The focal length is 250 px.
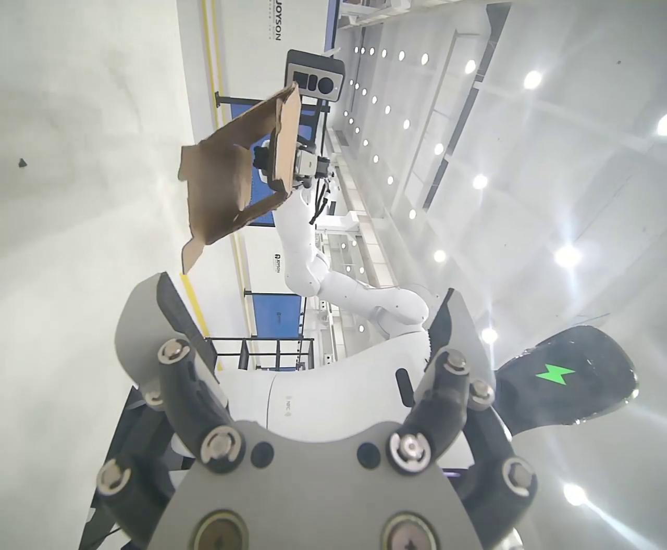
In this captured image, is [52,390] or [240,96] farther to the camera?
[240,96]

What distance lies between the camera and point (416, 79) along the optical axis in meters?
5.602

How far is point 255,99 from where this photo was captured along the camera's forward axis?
8.295 ft

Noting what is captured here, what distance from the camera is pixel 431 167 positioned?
218.61 inches

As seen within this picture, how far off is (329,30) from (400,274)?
16.537ft

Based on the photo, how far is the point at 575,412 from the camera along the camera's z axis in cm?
41.2

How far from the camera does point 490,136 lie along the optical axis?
4.208 metres

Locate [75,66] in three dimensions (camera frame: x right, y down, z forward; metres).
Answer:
(-0.240, -0.211, 0.215)

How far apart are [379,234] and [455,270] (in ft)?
8.210

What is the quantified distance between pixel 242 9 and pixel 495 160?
171.04 inches

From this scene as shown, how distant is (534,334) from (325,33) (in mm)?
4867

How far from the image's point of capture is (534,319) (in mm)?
3780

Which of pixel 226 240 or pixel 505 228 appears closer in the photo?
pixel 226 240

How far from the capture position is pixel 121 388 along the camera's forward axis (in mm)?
337

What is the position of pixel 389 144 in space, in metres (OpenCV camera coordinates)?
(1.921, -3.663, 6.656)

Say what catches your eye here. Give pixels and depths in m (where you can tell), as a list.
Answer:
- table (78, 156): 0.239 m
- carton (229, 177)

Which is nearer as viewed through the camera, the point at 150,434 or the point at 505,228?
the point at 150,434

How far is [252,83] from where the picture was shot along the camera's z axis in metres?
2.425
